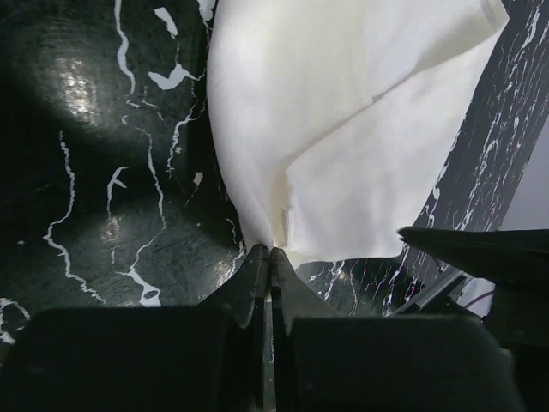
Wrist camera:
Input: Can you measure pixel (205, 72) to pixel (292, 112) (inches)? Return JSON.
Output: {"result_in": 2.3}
Input: Give me the depth of pixel (478, 14). In inches, please. Return JSON.
Output: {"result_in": 10.3}
Input: Pixel (194, 122) — depth (inches)? Return JSON.
Output: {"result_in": 6.0}
Input: If you stretched a string from pixel (8, 207) straight to pixel (478, 14), how long would it be (inches)? Return JSON.
Output: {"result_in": 13.0}
Input: what is the distance from camera to pixel (8, 207) minus the distance to pixel (481, 361)
In inches, please. Return JSON.
Output: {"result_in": 3.4}
Input: how far away is pixel (205, 72) from the camera in this shot
In inches, please. Return JSON.
Output: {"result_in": 5.8}
